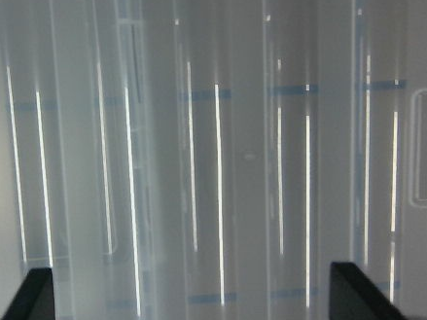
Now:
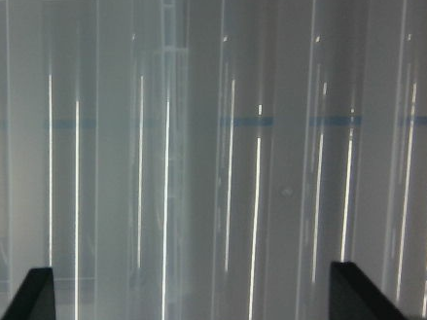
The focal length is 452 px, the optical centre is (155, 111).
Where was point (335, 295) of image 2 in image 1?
on the gripper
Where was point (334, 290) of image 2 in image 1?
on the gripper
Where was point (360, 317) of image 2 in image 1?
on the gripper
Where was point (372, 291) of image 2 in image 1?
on the gripper
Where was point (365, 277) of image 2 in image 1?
on the gripper
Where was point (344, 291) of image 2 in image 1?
on the gripper
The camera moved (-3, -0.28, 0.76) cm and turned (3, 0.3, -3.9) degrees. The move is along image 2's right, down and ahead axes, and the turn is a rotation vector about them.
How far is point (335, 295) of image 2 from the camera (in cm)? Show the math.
Match in image 1: it moves with the camera, so can't triangulate
Depth by eye: about 14.1 cm
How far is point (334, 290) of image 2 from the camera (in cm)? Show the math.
Match in image 1: it moves with the camera, so can't triangulate
Depth by eye: about 14.2 cm
